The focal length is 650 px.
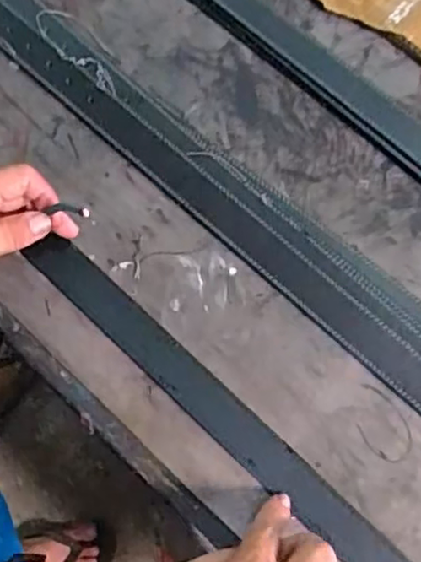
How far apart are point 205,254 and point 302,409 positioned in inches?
5.58

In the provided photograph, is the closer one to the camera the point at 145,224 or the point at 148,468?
the point at 148,468

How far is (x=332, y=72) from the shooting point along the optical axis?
1.920 ft

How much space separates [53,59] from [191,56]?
0.387 feet

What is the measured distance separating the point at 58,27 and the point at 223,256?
0.248 m

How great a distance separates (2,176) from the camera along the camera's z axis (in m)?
0.448

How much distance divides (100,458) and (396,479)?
2.697 ft

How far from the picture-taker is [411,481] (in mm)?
470

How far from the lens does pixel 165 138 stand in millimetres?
539

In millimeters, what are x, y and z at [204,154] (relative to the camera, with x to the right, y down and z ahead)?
(-6, -102, 537)

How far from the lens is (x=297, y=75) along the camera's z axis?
1.914 ft

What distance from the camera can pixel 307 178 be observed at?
549 millimetres

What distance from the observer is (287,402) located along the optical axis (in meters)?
0.482

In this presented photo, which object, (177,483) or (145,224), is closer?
(177,483)

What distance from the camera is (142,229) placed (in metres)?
0.522

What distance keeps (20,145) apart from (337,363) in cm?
30.9

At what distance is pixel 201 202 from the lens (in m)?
0.530

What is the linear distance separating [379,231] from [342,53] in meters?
0.170

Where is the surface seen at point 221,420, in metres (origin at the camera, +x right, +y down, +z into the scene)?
(0.007, 0.104, 0.474)

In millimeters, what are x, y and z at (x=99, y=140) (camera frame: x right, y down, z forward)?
(-93, -115, 541)
